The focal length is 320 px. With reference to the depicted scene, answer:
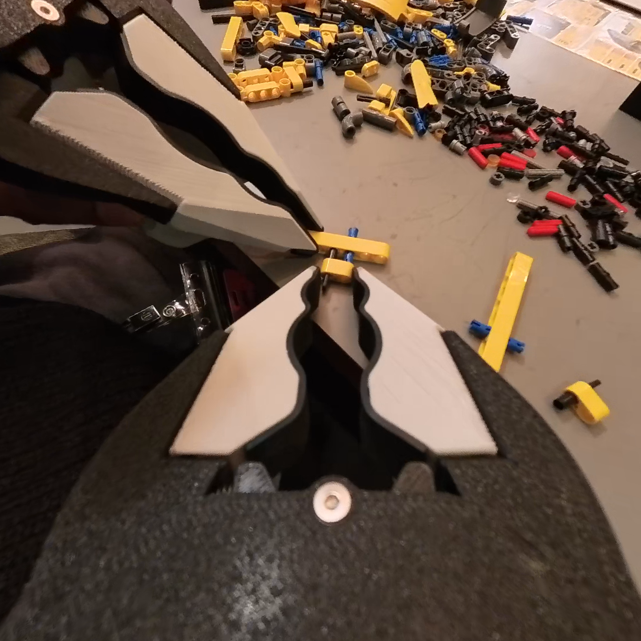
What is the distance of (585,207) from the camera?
0.172 meters

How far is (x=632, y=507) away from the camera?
0.115m

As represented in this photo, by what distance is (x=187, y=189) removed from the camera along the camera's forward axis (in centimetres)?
11.2

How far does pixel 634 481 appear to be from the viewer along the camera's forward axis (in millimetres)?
118

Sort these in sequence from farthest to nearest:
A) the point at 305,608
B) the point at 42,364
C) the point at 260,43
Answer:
the point at 260,43 → the point at 42,364 → the point at 305,608

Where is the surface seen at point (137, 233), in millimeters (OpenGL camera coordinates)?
(-153, 75, -275)

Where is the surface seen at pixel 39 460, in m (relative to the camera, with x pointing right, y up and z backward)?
(-0.096, -0.047, -0.120)

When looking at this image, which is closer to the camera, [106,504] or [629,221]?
[106,504]

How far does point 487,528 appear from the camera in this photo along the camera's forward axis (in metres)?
0.049

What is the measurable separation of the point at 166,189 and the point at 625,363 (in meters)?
0.204

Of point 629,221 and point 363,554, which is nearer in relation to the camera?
point 363,554

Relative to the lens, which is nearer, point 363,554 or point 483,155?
point 363,554

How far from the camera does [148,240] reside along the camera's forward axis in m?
0.271

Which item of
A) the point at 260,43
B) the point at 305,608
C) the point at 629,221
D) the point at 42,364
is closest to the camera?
the point at 305,608

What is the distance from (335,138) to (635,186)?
19.1cm

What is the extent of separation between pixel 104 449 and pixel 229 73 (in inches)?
10.16

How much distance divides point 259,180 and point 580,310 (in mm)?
167

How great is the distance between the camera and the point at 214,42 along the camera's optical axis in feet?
0.788

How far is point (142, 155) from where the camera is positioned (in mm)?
105

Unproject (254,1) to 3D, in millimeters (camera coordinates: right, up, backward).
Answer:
(-55, 272, -257)

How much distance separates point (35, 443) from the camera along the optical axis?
12.2cm

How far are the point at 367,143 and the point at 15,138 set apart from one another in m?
0.171

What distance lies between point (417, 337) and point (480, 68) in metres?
0.260
